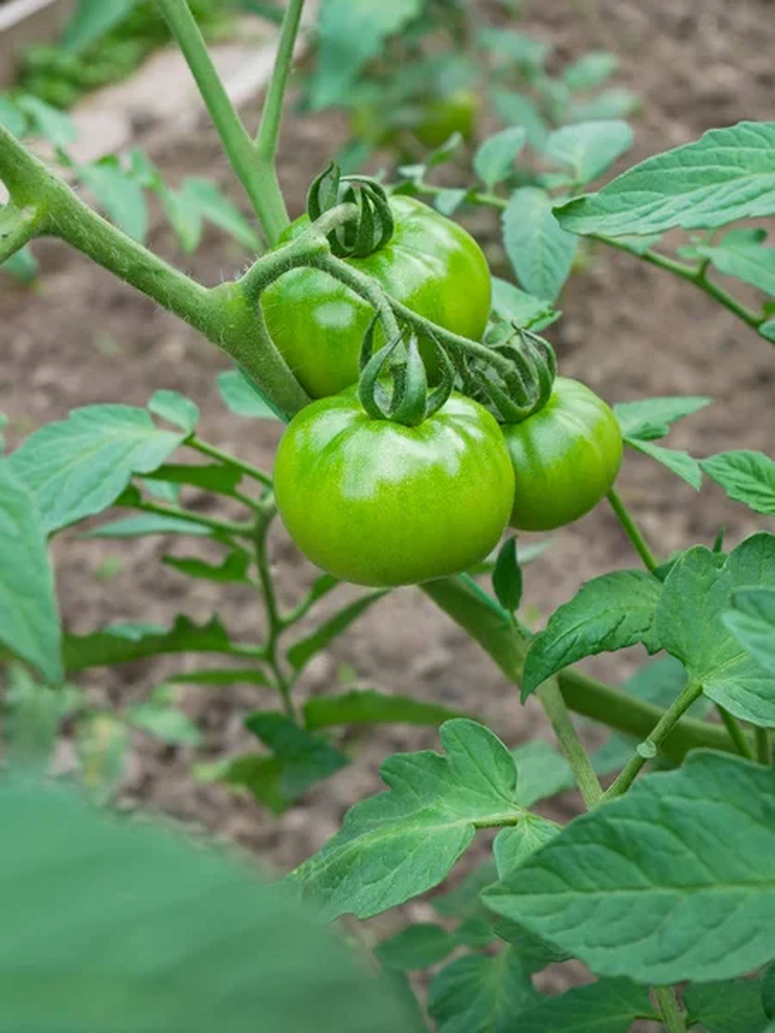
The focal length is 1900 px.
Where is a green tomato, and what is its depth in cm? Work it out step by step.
Position in the image: (393, 489)
Endpoints: (274, 486), (512, 494)
Size in the image = √((512 - 274)² + (494 - 486)²) = 238 px
True size ≈ 6.3 cm
Depth = focal length · true size / size in the image = 1900 · 6.3 / 238 = 50.3 cm
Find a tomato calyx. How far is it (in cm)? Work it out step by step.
Position in the image: (403, 379)
Endpoints: (362, 348), (438, 410)
Size in the image = √((438 - 362)² + (410 - 348)²) = 98 px
True size ≈ 2.6 cm
Depth = focal length · true size / size in the image = 1900 · 2.6 / 98 = 50.4 cm
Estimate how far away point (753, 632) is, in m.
0.419
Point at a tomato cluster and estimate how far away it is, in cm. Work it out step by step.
Position in the image: (433, 460)
Endpoints: (298, 222), (491, 546)
Size in the image = √((491 - 298)² + (546 - 222)²) = 377 px
True size ≈ 10.3 cm
Depth = focal length · true size / size in the image = 1900 · 10.3 / 377 = 51.9 cm
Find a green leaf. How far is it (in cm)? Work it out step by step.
Position in the image: (414, 823)
Endpoints: (321, 904), (505, 748)
Size in the image = √((505 - 321)² + (904 - 748)²) = 241 px
True size ≈ 6.5 cm
Depth = focal length · true size / size in the image = 1900 · 6.5 / 241 = 51.2 cm
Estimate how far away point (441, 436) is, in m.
0.509
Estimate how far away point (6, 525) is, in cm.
40.1
